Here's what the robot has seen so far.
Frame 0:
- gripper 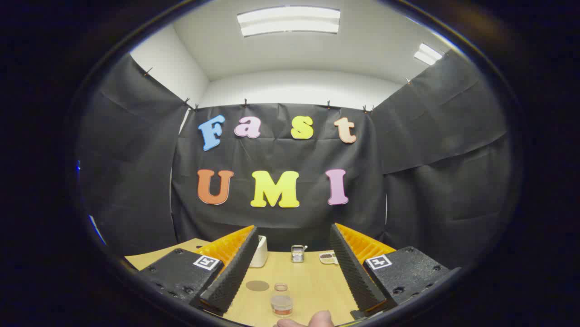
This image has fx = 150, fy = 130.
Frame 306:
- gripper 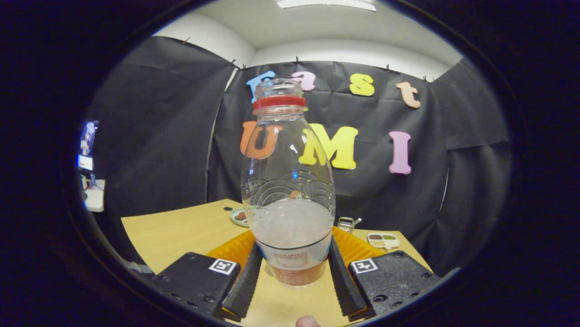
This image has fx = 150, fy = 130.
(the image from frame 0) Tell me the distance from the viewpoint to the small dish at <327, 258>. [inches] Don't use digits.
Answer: twenty-seven inches
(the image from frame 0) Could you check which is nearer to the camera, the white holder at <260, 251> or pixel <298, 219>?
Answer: the white holder at <260, 251>
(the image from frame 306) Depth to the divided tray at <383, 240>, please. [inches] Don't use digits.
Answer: nineteen inches
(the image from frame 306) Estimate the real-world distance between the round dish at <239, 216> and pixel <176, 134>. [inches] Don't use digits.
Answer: thirty-four inches
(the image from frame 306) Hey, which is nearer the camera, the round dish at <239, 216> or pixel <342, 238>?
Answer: pixel <342, 238>
